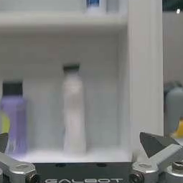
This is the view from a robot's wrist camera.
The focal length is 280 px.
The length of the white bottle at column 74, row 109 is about 14.4 cm.
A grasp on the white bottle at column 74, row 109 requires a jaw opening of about 3.4 cm.
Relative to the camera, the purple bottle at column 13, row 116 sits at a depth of 45.3 cm.
